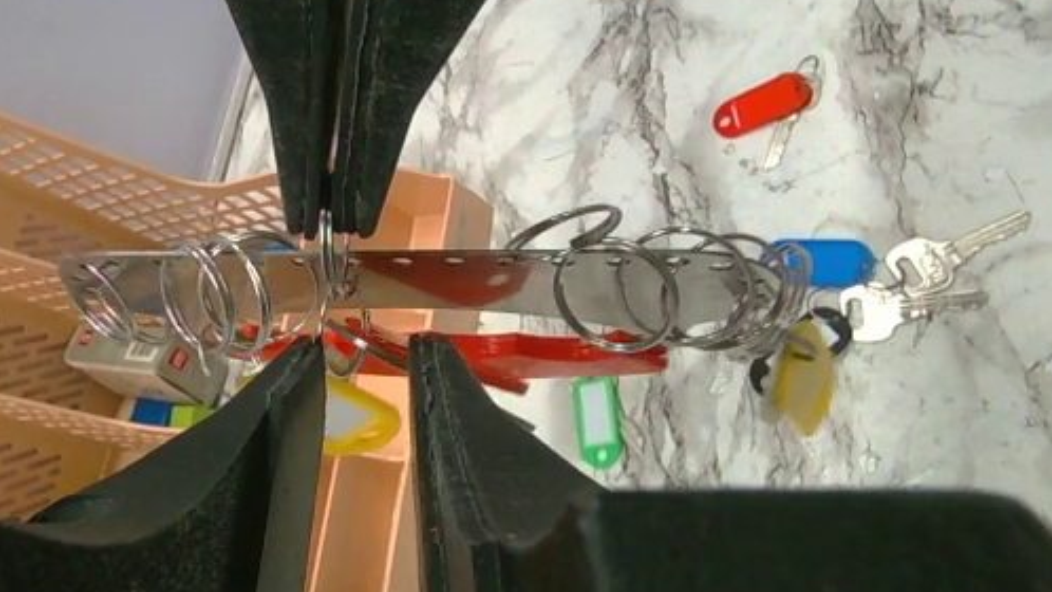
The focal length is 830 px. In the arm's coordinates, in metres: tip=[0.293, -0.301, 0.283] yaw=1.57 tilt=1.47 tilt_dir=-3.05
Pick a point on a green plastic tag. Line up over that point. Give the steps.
Green plastic tag: pixel (594, 394)
Spot straight below the gripper: (818, 572)
Error right in the picture ≈ -0.081 m
Error up in the picture ≈ 0.094 m
Picture right, in the arm's axes = (cos(yaw), sin(yaw)) = (cos(1.57), sin(1.57)) = (0.001, 1.000)
Picture up, in the arm's axes = (-sin(yaw), cos(yaw)) = (-1.000, 0.001)
Move = error right × picture right + error up × picture up = -0.081 × (0.001, 1.000) + 0.094 × (-1.000, 0.001) = (-0.094, -0.081) m
New position = tip + move = (0.293, -0.301) + (-0.094, -0.081) = (0.199, -0.382) m
Distance to move = √((-0.094)² + (-0.081)²) = 0.124 m
Already lined up (within 0.02 m)? 0.124 ≥ 0.02, so no
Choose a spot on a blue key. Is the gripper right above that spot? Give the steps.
Blue key: pixel (843, 261)
Spot straight below the gripper: (818, 572)
Error right in the picture ≈ 0.045 m
Error up in the picture ≈ 0.121 m
Picture right, in the arm's axes = (cos(yaw), sin(yaw)) = (cos(1.57), sin(1.57)) = (0.001, 1.000)
Picture up, in the arm's axes = (-sin(yaw), cos(yaw)) = (-1.000, 0.001)
Move = error right × picture right + error up × picture up = 0.045 × (0.001, 1.000) + 0.121 × (-1.000, 0.001) = (-0.121, 0.045) m
New position = tip + move = (0.293, -0.301) + (-0.121, 0.045) = (0.172, -0.256) m
Distance to move = √((-0.121)² + 0.045²) = 0.129 m
Lined up (within 0.02 m)? 0.129 ≥ 0.02, so no
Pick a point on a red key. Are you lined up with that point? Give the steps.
Red key: pixel (772, 102)
Spot straight below the gripper: (818, 572)
Error right in the picture ≈ 0.037 m (measured parallel to the ground, though from here the point appears left of the landing spot)
Error up in the picture ≈ 0.214 m
Picture right, in the arm's axes = (cos(yaw), sin(yaw)) = (cos(1.57), sin(1.57)) = (0.001, 1.000)
Picture up, in the arm's axes = (-sin(yaw), cos(yaw)) = (-1.000, 0.001)
Move = error right × picture right + error up × picture up = 0.037 × (0.001, 1.000) + 0.214 × (-1.000, 0.001) = (-0.214, 0.037) m
New position = tip + move = (0.293, -0.301) + (-0.214, 0.037) = (0.079, -0.264) m
Distance to move = √((-0.214)² + 0.037²) = 0.217 m
Lined up (within 0.02 m)? 0.217 ≥ 0.02, so no
